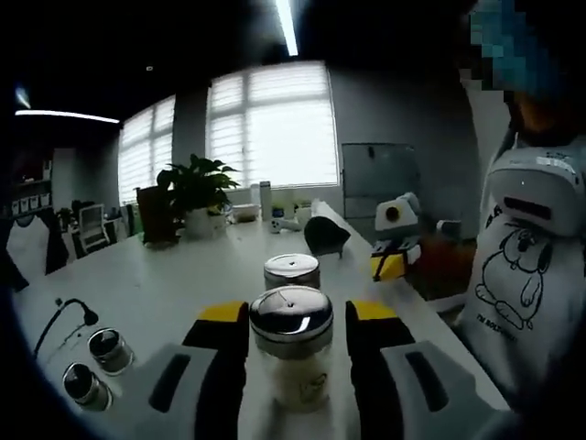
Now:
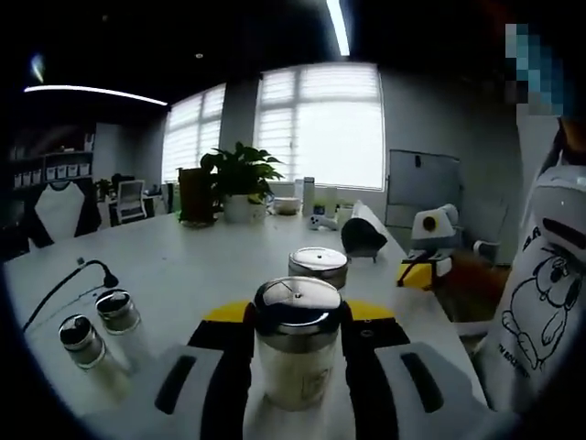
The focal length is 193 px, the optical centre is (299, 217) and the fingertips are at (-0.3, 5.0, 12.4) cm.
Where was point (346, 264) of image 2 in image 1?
[318, 266]
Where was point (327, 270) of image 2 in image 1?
[302, 275]
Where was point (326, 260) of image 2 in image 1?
[299, 266]
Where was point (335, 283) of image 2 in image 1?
[313, 286]
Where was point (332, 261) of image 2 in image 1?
[305, 266]
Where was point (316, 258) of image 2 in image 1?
[289, 265]
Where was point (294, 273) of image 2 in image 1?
[272, 283]
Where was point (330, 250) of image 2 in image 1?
[300, 255]
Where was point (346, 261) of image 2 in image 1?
[317, 263]
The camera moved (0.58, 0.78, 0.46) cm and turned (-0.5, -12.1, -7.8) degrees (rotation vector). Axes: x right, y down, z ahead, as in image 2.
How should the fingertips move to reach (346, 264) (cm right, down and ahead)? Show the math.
Same point in image 1: (318, 266)
Lens distortion: small
With the camera's turn undone = (318, 266) rotated by (0.5, 12.1, 7.8) degrees = (353, 271)
Shift in x = 353 − 346 = 7 px, too small to triangulate
Depth by eye ≈ 16.3 cm
Right of the camera ≈ 4.2 cm
Down from the camera ≈ 4.1 cm
Offset = (right, down, depth) − fingertips = (4.2, 4.1, 16.3) − (-0.3, 5.0, 12.4) = (4.5, -0.9, 3.9) cm
If I closed now, would that point be between the fingertips? no
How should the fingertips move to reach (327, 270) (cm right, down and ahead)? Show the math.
Same point in image 1: (302, 275)
Lens distortion: small
With the camera's turn undone = (302, 275) rotated by (0.5, 12.1, 7.8) degrees = (335, 277)
Shift in x = 335 − 327 = 8 px, too small to triangulate
Depth by eye ≈ 15.2 cm
Right of the camera ≈ 2.3 cm
Down from the camera ≈ 4.3 cm
Offset = (right, down, depth) − fingertips = (2.3, 4.3, 15.2) − (-0.3, 5.0, 12.4) = (2.6, -0.7, 2.8) cm
If I closed now, would that point be between the fingertips? no
